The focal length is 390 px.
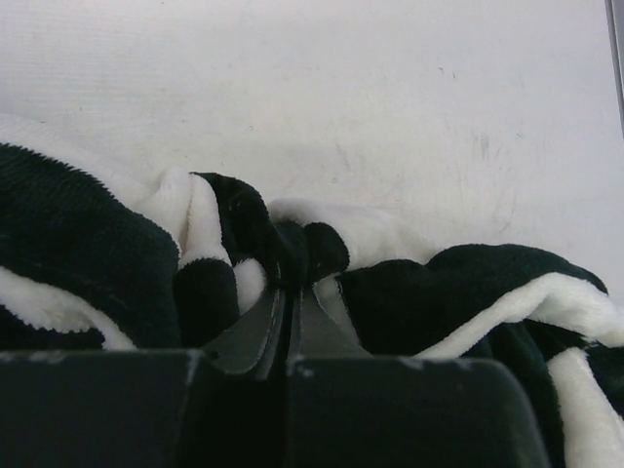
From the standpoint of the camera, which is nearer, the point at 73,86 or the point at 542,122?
the point at 73,86

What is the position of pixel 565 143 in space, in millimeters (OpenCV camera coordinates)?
(299, -111, 439)

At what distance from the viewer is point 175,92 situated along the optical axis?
0.29 metres

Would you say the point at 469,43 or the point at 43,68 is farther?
the point at 469,43

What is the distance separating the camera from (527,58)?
42.6cm

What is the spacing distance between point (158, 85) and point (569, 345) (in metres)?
0.30

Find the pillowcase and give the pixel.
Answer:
(88, 244)

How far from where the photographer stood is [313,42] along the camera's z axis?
1.088ft

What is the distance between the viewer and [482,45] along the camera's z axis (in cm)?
40.1

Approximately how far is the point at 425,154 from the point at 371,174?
0.06 meters

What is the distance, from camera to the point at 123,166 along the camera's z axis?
0.898 feet

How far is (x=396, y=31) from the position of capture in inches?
14.33

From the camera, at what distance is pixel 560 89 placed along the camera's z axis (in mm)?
443

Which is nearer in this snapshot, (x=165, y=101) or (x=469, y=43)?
(x=165, y=101)

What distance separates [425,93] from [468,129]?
0.197 ft

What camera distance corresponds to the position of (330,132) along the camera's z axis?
331 millimetres

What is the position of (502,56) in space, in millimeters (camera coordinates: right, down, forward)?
(212, -199, 411)

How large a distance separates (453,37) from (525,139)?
13.4 centimetres
